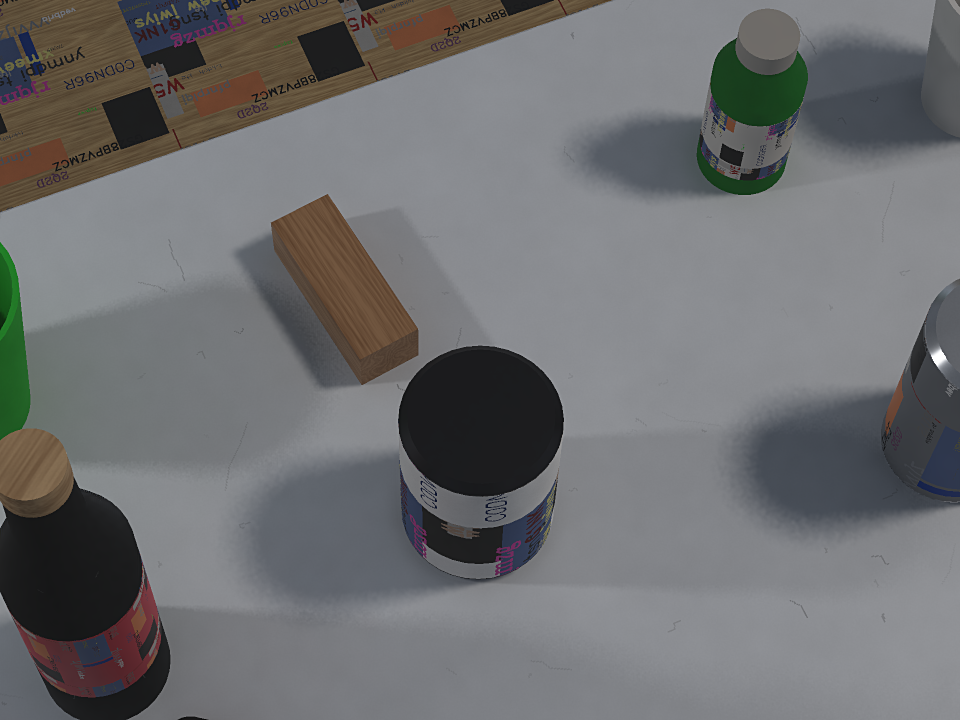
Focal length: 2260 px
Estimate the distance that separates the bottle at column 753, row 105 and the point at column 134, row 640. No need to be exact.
Roughly 399 mm in a straight line.

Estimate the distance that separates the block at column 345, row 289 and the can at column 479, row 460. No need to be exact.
Roughly 166 mm in a straight line.

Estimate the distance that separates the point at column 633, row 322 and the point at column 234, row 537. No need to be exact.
Roughly 230 mm in a straight line.

